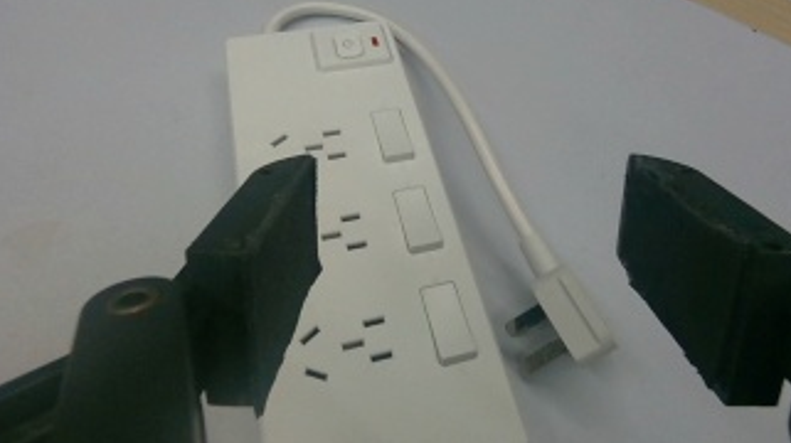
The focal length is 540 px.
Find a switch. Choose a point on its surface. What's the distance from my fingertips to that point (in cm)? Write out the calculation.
Where the fingertips would meet: at (463, 190), depth ≈ 11.2 cm
Switch: at (449, 326), depth ≈ 19.6 cm
Ahead = object depth - fingertip depth = 19.6 - 11.2 = 8.4 cm
Right of the fingertips ≈ 0.2 cm
Down from the fingertips ≈ 5.5 cm
Total distance = √(ahead² + right² + down²) = √(8.4² + 0.2² + 5.5²) = 10.0 cm
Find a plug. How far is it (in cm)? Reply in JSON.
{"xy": [565, 308], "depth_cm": 19.7}
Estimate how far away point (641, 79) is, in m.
0.311
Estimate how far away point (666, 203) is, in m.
0.085
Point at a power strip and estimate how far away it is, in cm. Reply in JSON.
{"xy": [390, 387], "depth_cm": 18.4}
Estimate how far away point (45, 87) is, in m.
0.271
